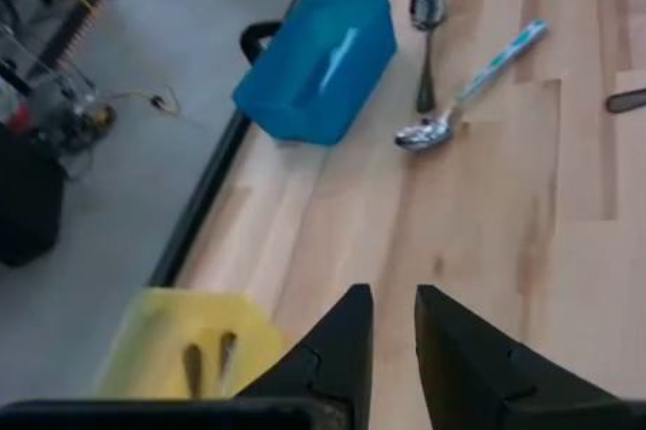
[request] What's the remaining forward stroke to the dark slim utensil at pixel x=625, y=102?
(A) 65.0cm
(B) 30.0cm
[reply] B
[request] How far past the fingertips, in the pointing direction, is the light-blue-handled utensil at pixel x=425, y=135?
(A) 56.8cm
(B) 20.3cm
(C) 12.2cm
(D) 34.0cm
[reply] D
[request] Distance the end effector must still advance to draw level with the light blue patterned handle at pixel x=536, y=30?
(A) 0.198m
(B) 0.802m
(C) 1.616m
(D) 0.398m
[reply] D
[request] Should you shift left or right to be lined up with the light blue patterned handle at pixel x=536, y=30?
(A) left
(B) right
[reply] B
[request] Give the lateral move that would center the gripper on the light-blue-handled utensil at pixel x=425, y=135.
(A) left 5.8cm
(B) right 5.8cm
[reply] B
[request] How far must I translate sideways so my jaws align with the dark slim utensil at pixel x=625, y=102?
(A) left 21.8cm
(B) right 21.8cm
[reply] B
